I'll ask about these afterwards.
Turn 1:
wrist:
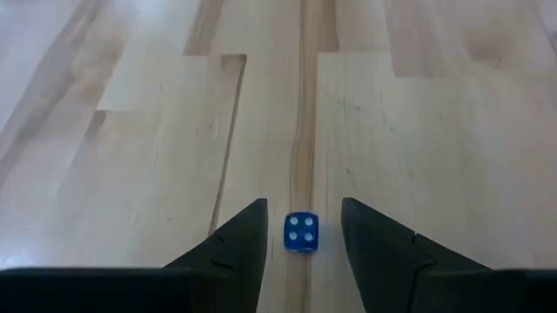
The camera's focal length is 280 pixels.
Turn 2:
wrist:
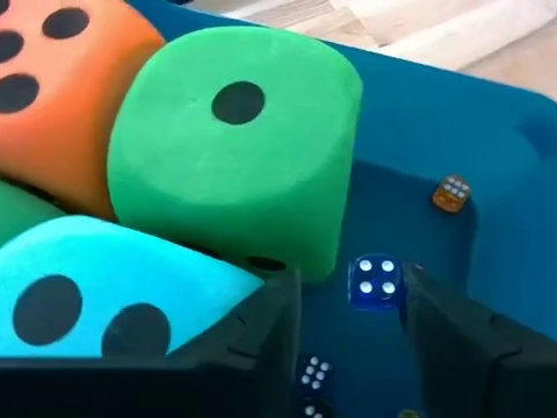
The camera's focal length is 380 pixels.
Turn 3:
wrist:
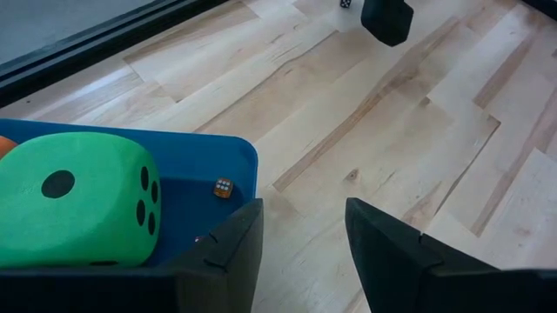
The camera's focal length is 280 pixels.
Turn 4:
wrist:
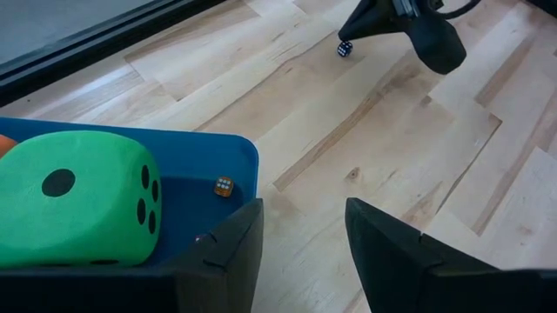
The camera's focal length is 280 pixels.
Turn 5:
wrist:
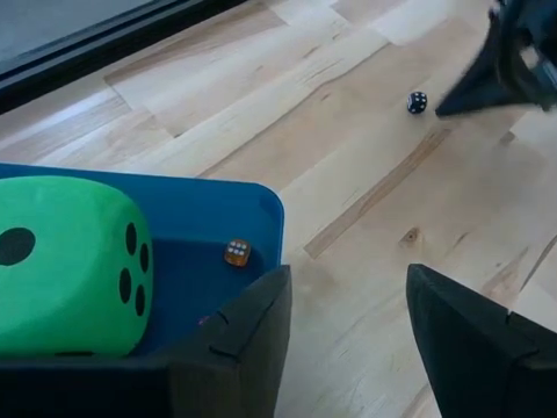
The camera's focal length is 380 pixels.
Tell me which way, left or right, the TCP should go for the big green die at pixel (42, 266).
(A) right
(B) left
B
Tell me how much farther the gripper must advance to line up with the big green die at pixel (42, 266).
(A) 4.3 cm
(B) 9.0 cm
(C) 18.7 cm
A
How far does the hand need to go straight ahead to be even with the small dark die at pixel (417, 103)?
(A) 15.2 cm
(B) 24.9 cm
B
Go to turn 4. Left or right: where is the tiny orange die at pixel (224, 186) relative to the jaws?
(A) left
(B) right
A
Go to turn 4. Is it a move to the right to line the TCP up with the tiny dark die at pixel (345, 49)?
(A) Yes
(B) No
A
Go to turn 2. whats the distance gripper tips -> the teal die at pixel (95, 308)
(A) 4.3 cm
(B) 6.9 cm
B
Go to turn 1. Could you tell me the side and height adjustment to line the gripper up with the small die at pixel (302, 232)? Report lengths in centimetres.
0.1 cm left / 1.3 cm down
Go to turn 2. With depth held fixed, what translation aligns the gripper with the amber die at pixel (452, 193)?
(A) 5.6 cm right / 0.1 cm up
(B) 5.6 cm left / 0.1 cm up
A
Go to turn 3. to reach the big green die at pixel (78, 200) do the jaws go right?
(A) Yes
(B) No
B
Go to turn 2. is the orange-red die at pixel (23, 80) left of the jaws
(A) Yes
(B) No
A
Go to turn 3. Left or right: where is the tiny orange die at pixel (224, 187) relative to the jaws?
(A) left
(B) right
A
